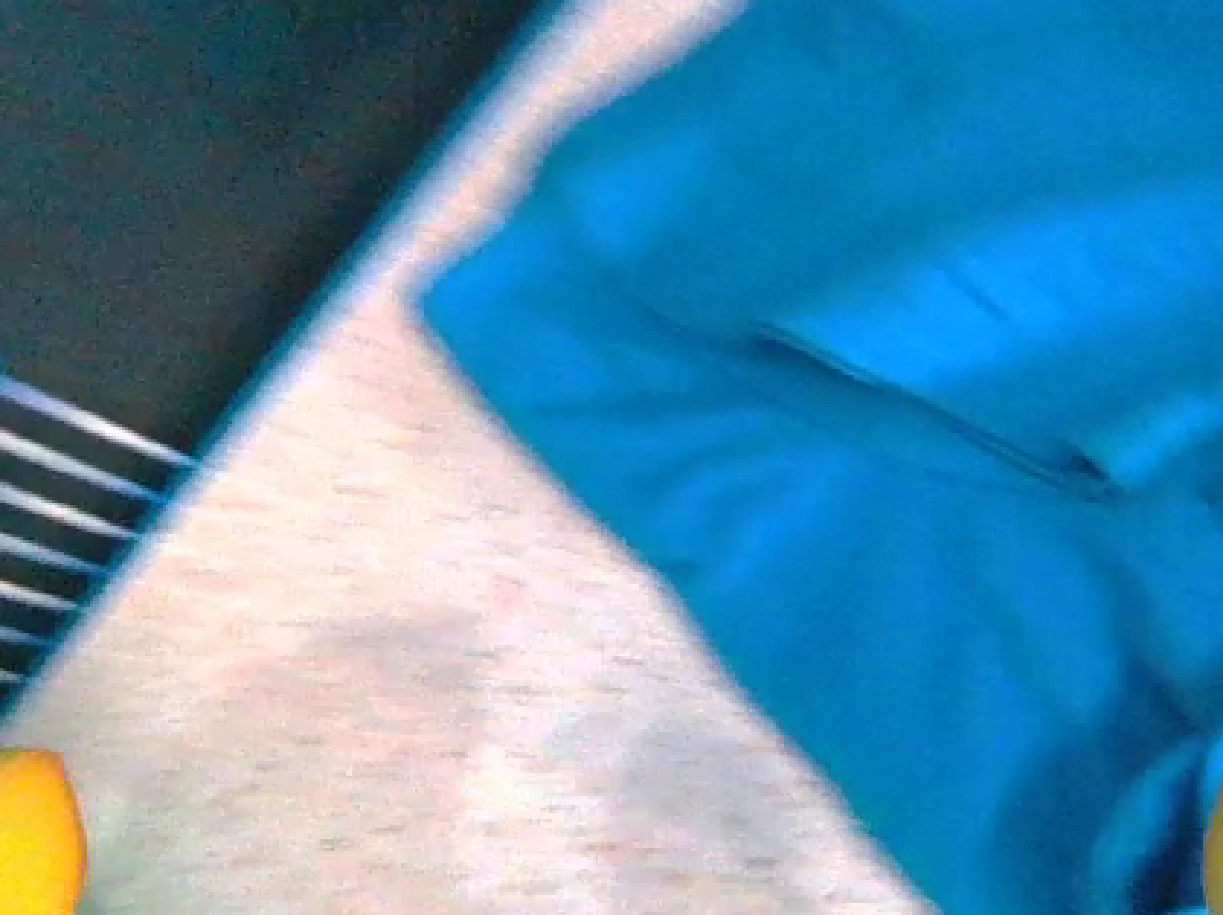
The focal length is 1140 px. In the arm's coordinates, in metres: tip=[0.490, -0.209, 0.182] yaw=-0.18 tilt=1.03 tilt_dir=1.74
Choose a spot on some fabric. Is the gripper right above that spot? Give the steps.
Fabric: at (1032, 329)
Spot straight below the gripper: (1051, 909)
Offset right in the picture ≈ 0.016 m
Offset up in the picture ≈ 0.117 m
Picture right, in the arm's axes = (cos(yaw), sin(yaw)) = (cos(-0.18), sin(-0.18)) = (0.984, -0.179)
Picture up, in the arm's axes = (-sin(yaw), cos(yaw)) = (0.179, 0.984)
Move = offset right × picture right + offset up × picture up = 0.016 × (0.984, -0.179) + 0.117 × (0.179, 0.984) = (0.037, 0.112) m
New position = tip + move = (0.490, -0.209) + (0.037, 0.112) = (0.527, -0.097) m
Length of the move = √(0.037² + 0.112²) = 0.118 m
Lined up (within 0.02 m)? 0.118 ≥ 0.02, so no
